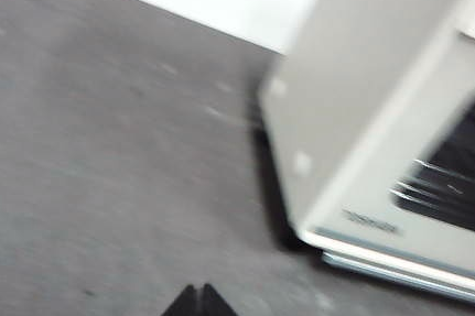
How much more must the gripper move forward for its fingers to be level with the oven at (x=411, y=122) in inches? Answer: 6.5
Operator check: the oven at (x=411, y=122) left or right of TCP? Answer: right
